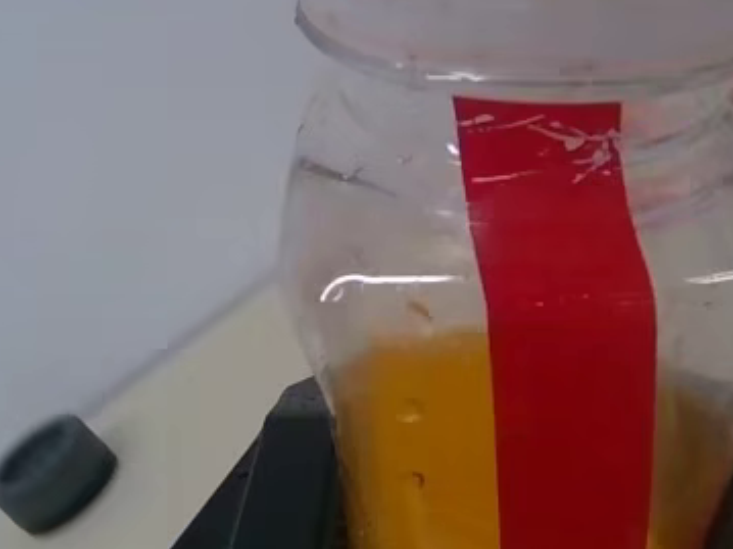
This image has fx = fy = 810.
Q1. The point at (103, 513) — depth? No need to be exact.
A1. 0.44 m

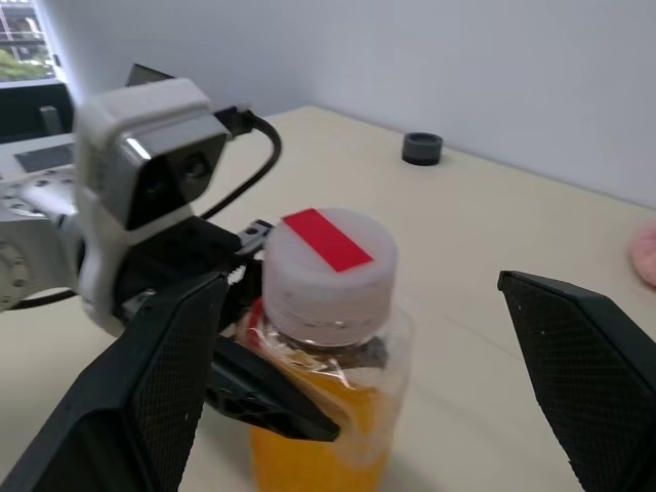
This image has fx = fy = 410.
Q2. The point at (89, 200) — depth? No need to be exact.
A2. 0.14 m

